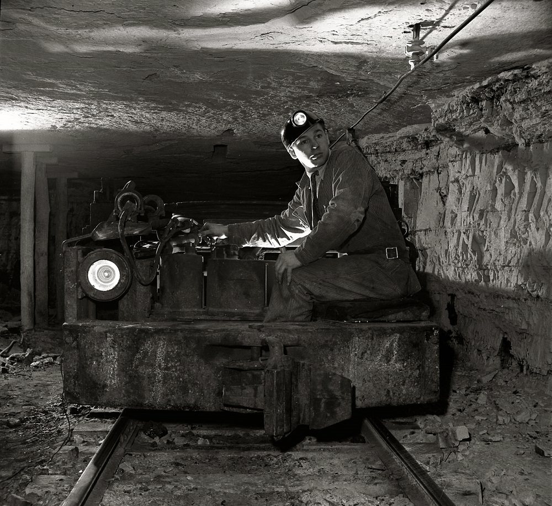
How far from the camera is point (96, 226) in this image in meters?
3.04

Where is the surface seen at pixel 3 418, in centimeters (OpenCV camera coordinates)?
(-201, 122, 402)

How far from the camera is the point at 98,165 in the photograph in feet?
23.8

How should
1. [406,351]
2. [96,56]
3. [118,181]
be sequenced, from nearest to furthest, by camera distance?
[406,351]
[96,56]
[118,181]

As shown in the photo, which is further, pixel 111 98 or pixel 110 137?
pixel 110 137

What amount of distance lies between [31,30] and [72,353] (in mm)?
1818

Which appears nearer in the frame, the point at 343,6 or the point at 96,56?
the point at 343,6

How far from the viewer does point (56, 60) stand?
3576mm

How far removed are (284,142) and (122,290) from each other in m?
1.24

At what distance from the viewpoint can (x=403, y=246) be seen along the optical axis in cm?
301

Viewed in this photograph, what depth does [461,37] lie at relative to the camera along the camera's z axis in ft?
10.1

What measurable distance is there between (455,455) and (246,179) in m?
5.16

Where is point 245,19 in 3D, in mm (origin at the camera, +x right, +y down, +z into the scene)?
(-160, -1243, 2895)

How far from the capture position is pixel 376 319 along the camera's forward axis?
2.76 meters

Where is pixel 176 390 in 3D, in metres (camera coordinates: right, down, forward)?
(-0.49, 0.68, 2.70)

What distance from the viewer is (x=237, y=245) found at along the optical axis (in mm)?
3598

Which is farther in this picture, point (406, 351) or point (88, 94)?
point (88, 94)

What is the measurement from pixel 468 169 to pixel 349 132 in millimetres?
1293

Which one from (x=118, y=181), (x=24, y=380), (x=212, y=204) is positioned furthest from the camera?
(x=118, y=181)

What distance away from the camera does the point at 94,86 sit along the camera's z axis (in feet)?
13.5

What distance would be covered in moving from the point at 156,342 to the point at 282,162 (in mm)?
4446

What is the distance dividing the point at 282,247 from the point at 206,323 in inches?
43.8

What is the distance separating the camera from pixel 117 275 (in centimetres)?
293
